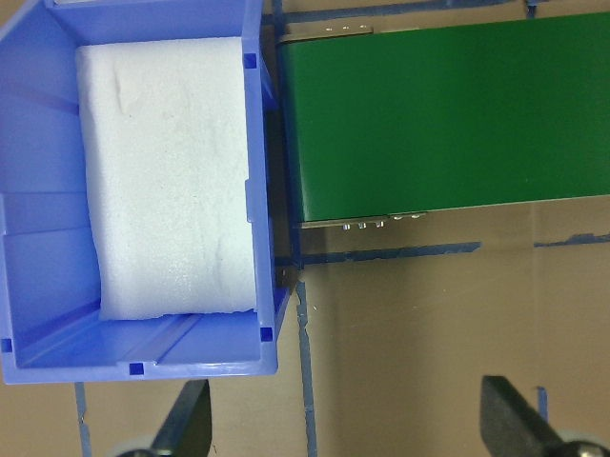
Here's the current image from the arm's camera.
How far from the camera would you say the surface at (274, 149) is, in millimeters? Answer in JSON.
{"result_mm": 436}
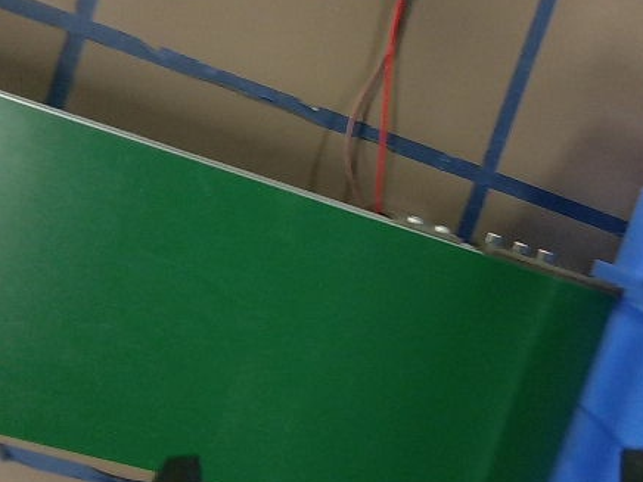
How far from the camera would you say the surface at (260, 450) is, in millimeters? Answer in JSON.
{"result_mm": 334}
